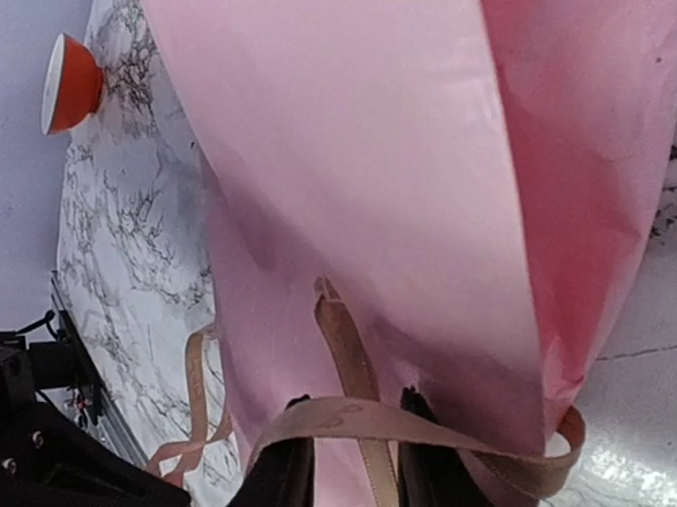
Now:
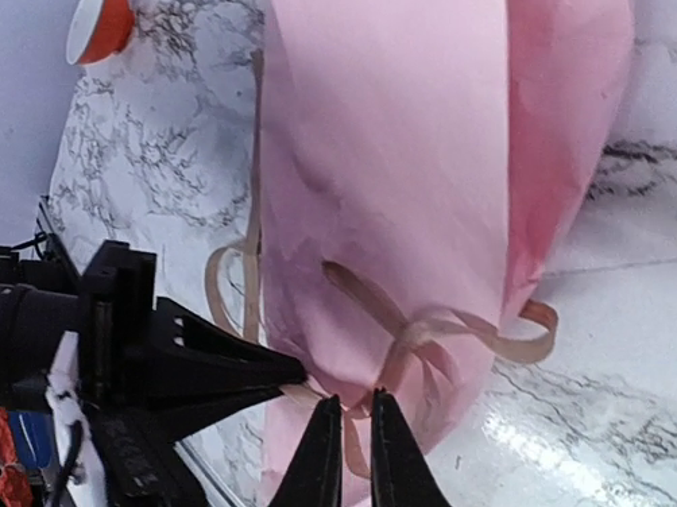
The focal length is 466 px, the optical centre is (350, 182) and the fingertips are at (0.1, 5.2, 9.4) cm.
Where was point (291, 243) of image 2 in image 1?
[245, 337]
